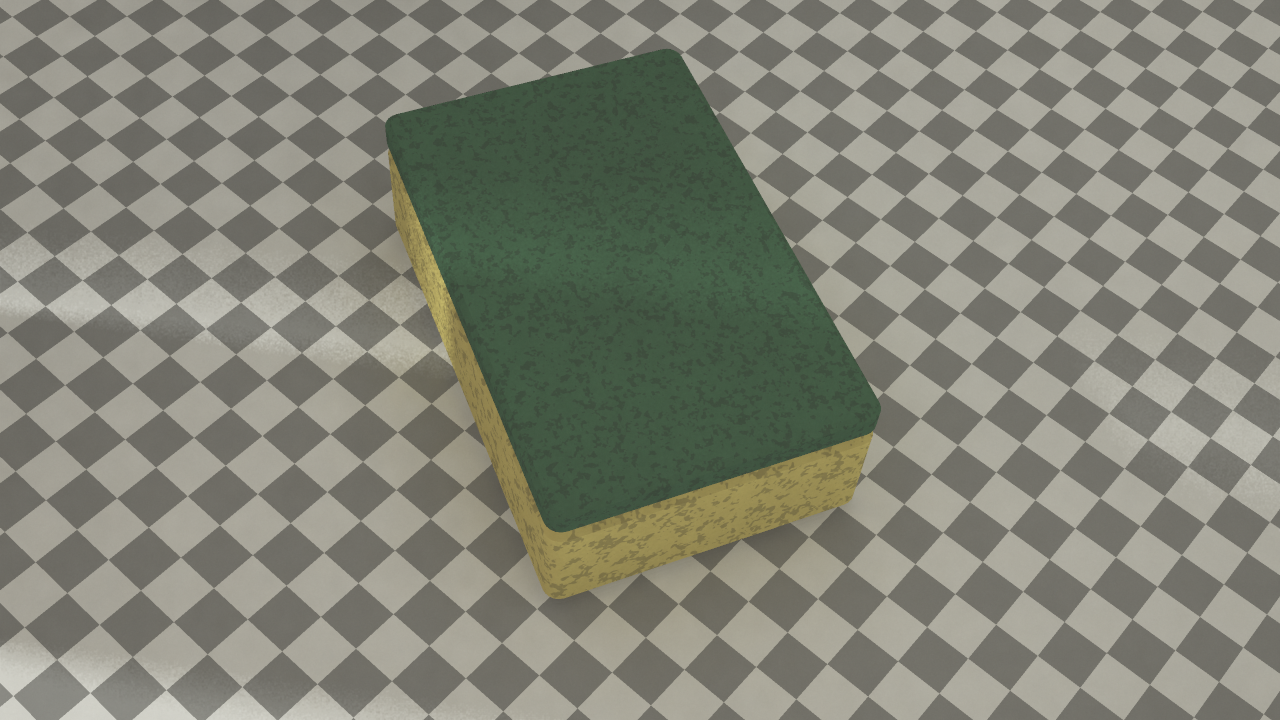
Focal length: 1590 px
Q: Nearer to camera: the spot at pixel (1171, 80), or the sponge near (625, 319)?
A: the sponge near (625, 319)
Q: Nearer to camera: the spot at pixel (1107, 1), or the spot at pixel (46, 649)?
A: the spot at pixel (46, 649)
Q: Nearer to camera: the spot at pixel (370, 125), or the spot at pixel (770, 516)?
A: the spot at pixel (770, 516)
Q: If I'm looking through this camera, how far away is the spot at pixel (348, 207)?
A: 0.303 m
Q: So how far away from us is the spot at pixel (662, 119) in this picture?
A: 0.281 m
